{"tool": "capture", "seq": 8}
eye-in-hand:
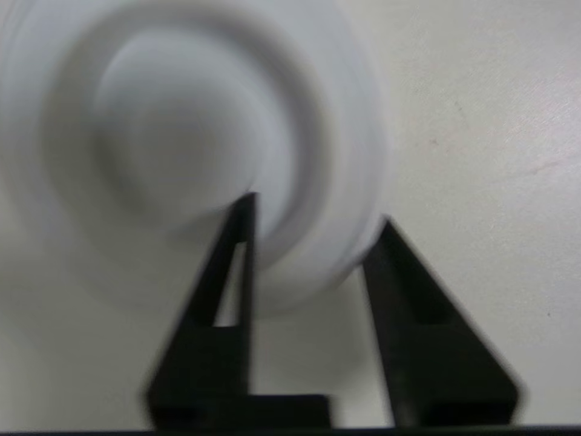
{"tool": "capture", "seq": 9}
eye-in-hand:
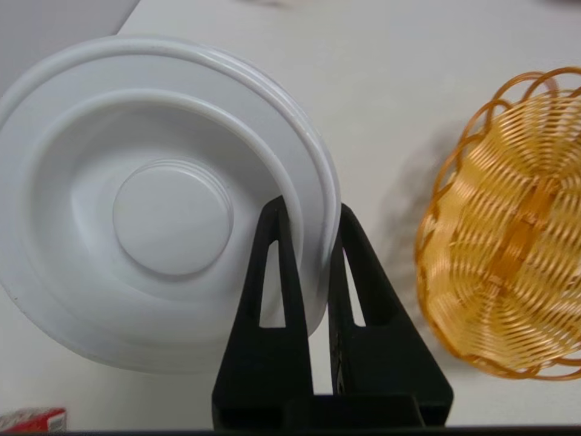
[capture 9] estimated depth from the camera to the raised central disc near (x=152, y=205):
0.176 m
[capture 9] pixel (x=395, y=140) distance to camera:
0.300 m
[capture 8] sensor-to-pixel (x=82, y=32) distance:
0.165 m
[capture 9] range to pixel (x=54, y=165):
0.161 m
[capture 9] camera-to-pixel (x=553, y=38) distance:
0.292 m
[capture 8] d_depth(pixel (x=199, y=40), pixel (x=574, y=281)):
0.028 m
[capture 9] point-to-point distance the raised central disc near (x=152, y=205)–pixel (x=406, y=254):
0.180 m
